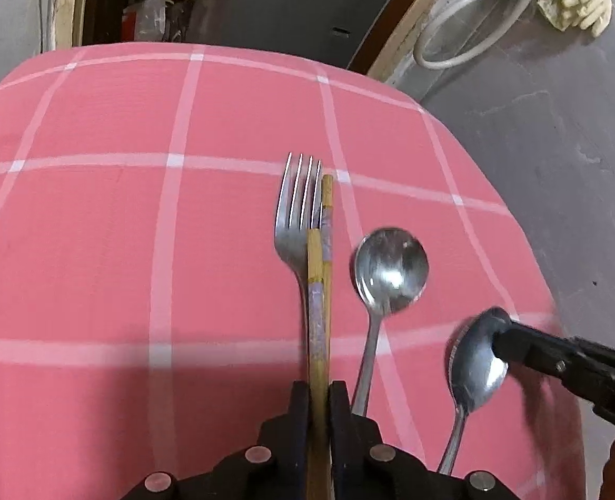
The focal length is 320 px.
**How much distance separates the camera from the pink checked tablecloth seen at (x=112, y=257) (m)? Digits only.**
0.126

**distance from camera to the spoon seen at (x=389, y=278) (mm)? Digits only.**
161

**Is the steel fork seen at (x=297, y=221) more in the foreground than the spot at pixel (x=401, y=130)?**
yes

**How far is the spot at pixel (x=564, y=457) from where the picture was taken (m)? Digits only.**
0.142

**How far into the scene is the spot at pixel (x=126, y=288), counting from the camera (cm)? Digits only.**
12.2

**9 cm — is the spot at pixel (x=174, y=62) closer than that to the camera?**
no

